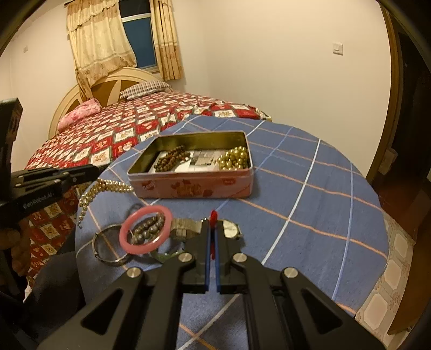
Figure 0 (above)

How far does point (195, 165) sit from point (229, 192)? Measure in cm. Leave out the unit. 11.4
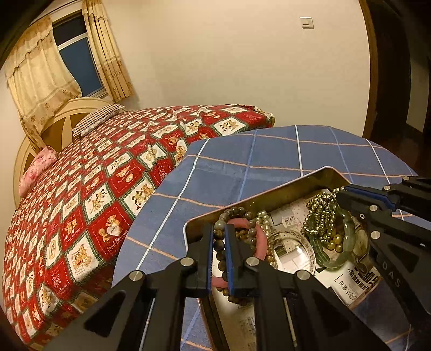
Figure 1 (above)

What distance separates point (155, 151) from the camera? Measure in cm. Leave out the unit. 39.0
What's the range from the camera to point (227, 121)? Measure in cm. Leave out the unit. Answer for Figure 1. 45.2
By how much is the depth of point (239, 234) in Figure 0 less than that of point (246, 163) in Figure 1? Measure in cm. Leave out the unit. 10.6
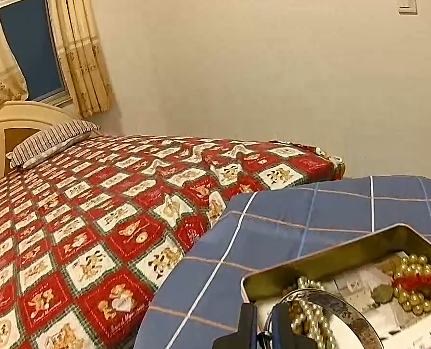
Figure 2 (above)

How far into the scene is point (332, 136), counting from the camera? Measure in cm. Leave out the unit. 154.0
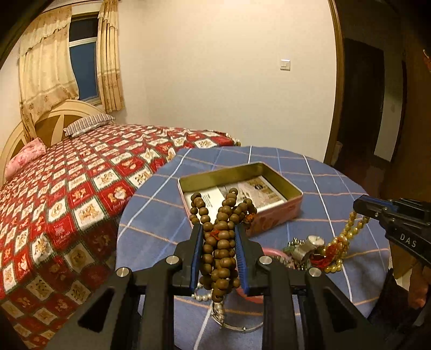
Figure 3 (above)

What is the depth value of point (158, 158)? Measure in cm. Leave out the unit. 51.2
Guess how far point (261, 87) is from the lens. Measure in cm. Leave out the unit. 125.2
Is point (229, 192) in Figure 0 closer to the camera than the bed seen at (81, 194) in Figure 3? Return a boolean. true
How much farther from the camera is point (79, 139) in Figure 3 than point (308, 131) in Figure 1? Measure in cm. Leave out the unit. 81.0
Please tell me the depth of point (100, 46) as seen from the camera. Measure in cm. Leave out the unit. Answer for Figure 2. 211.2
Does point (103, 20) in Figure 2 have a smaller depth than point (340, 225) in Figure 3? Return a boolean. false
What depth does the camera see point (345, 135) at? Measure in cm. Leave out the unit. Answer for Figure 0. 92.0
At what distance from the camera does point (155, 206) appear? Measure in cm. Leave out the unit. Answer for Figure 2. 54.3
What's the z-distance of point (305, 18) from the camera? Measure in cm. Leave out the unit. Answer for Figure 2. 135.7
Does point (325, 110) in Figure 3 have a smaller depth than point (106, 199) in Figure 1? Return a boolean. false
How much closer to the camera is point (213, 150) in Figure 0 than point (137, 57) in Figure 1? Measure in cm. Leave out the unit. 119.0
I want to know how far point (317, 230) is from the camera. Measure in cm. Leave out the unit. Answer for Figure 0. 17.7
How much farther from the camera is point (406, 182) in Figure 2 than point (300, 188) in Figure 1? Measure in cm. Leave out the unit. 25.0
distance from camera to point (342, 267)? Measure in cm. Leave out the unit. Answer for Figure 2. 29.3
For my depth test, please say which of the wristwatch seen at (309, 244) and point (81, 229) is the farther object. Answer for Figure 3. point (81, 229)
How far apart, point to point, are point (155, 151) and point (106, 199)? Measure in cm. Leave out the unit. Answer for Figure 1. 16.8
